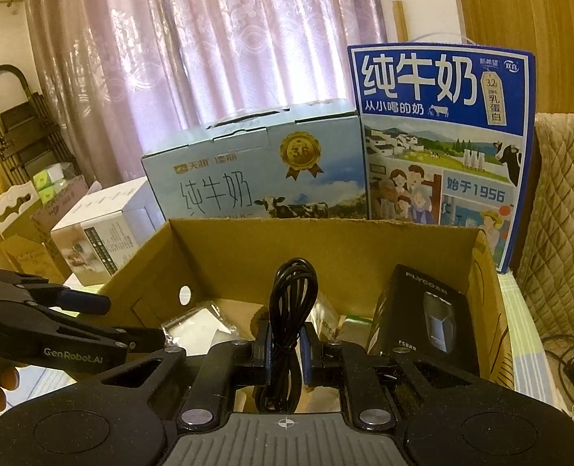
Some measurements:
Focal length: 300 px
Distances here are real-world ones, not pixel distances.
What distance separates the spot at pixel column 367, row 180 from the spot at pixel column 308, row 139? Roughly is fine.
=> 87 mm or so.
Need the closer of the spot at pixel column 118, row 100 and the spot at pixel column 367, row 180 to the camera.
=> I'd say the spot at pixel column 367, row 180.
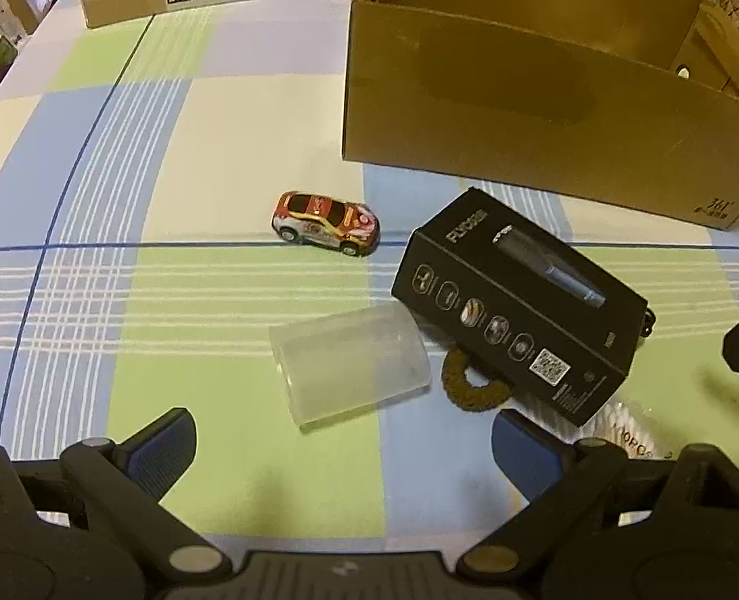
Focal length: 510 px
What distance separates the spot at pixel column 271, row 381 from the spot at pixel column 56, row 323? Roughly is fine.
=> 140 mm or so.
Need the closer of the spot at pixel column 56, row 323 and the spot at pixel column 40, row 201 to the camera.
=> I'd say the spot at pixel column 56, row 323.
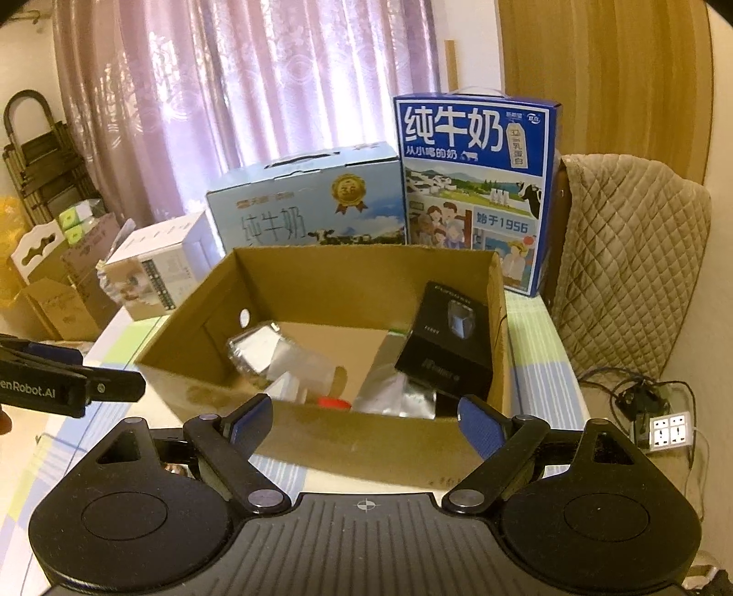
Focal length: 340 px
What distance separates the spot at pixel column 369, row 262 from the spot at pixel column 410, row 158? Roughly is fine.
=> 187 mm or so.
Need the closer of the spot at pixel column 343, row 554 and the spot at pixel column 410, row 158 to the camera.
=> I'd say the spot at pixel column 343, row 554.
